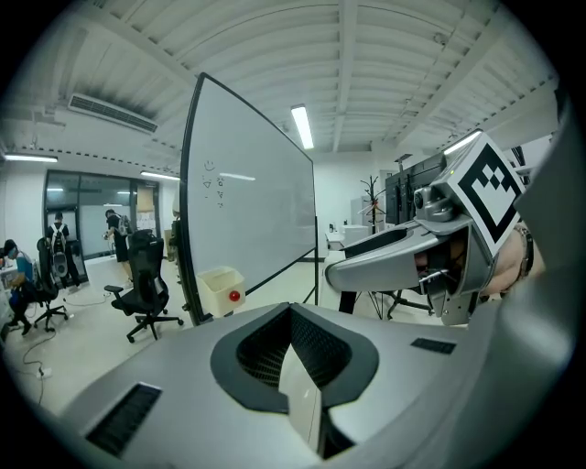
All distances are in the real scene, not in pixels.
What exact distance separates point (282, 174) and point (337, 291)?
0.820 m

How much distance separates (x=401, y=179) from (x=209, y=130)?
1992 mm

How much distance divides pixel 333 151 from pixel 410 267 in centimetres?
392.1

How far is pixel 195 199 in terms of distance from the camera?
0.361 meters

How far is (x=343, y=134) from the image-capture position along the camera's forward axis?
2699mm

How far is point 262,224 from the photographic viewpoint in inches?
25.86

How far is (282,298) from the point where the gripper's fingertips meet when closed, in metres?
1.983

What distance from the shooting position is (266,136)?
0.665 m

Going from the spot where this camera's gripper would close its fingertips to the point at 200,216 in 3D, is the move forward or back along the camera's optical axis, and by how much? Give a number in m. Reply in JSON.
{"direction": "forward", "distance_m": 0.268}

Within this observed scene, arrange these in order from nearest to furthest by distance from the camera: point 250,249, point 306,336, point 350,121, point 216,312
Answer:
point 306,336
point 216,312
point 250,249
point 350,121

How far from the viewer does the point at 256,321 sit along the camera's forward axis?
3.00 inches

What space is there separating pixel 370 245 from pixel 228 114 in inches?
26.01

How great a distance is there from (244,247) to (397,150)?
424.7 cm

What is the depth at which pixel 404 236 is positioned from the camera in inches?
5.06

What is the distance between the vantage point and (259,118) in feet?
1.970

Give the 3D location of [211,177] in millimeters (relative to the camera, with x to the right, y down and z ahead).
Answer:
(-264, -183, 407)

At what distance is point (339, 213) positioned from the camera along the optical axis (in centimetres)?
335.6

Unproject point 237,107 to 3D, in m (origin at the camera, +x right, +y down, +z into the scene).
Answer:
(-0.237, -0.551, 0.465)

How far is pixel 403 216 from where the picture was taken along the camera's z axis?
141.4 centimetres

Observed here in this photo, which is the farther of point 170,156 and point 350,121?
point 170,156

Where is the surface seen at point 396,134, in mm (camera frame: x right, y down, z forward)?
(2484, -2306, 2369)

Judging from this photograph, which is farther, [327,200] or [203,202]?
[327,200]

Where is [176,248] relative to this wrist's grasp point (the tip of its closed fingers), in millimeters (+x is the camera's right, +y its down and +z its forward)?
(-322, -8, 203)

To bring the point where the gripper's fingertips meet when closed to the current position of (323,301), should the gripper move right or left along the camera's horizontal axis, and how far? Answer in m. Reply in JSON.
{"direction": "right", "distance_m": 0.025}

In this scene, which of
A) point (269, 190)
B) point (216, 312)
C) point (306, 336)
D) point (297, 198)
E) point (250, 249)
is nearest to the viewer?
point (306, 336)

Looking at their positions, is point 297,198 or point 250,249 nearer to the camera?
point 250,249

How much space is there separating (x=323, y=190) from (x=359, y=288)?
357.9 cm
